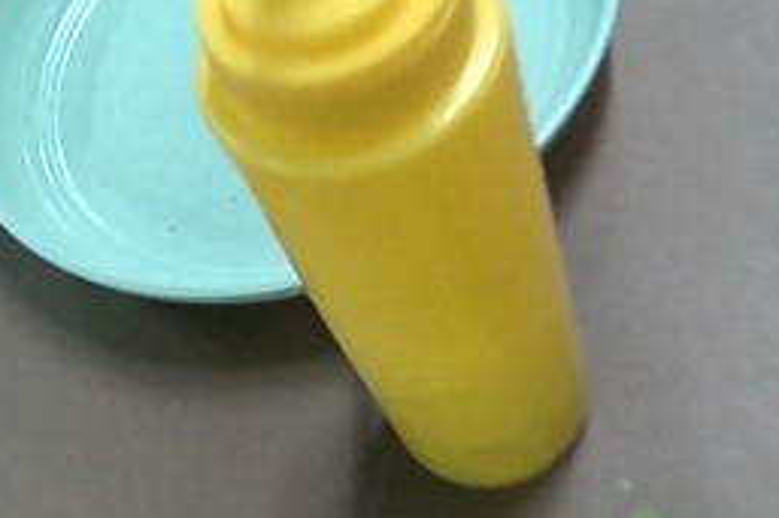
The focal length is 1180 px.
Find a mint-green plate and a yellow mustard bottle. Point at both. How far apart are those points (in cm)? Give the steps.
Mint-green plate: pixel (92, 156), depth ~ 35.7 cm
Yellow mustard bottle: pixel (362, 101), depth ~ 16.5 cm
Difference in the image plane ~ 9.1 cm
Depth difference = 35.7 - 16.5 = 19.2 cm
Straight-line distance = sqrt(difference in the image plane**2 + depth difference**2) = sqrt(9.1**2 + 19.2**2) = 21.2 cm
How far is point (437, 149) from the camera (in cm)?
17.6
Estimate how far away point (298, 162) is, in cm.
17.5
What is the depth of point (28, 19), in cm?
38.1
